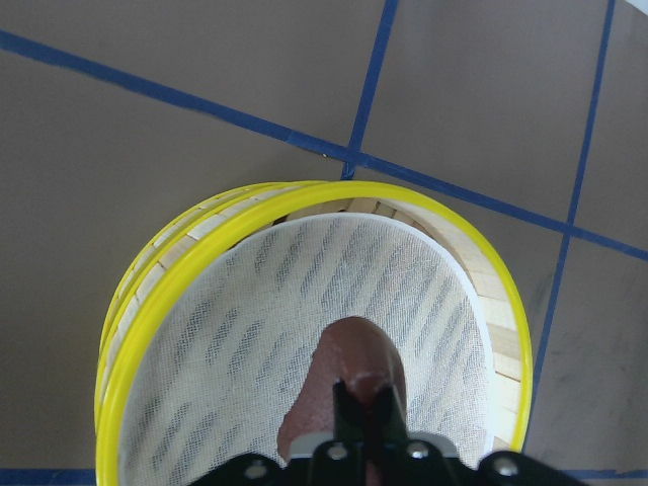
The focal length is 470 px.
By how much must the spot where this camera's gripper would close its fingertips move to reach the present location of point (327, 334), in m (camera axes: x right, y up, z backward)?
(-0.012, 0.024, -0.012)

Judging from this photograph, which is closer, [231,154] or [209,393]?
[209,393]

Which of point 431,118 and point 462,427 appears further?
point 431,118

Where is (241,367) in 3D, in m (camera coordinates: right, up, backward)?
(-0.046, -0.065, -0.245)

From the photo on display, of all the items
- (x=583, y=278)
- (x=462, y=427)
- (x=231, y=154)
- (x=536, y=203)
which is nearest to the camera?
(x=462, y=427)

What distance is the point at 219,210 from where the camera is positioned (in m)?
0.236

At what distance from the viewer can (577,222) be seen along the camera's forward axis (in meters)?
0.450

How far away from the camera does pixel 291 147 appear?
32.3 centimetres

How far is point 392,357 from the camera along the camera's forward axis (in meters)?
0.162

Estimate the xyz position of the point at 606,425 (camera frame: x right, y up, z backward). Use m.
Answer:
(0.292, -0.193, -0.488)

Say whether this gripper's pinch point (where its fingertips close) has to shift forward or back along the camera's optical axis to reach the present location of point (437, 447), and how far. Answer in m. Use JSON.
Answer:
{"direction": "back", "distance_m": 0.042}

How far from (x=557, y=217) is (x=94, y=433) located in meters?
0.412

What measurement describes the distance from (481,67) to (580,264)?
8.49 inches

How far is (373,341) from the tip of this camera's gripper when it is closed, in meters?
0.024

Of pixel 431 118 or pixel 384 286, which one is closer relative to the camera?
pixel 384 286

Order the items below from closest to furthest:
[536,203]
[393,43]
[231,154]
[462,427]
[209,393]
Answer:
[209,393] < [462,427] < [231,154] < [393,43] < [536,203]

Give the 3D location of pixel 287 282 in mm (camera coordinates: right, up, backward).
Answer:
(-22, -22, -247)

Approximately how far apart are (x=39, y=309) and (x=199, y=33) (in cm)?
19.0

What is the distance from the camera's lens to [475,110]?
1.273 ft

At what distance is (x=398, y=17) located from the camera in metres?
0.352

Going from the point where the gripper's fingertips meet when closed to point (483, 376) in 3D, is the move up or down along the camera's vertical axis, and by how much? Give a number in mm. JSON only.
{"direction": "down", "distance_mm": 23}

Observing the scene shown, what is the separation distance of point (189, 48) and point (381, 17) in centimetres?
14.4

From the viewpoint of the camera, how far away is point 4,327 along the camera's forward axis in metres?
0.260

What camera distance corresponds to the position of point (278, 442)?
0.197 m

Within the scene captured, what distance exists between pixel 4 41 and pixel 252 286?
189 millimetres

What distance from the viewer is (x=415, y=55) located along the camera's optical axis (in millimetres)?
360

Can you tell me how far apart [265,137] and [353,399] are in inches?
8.39
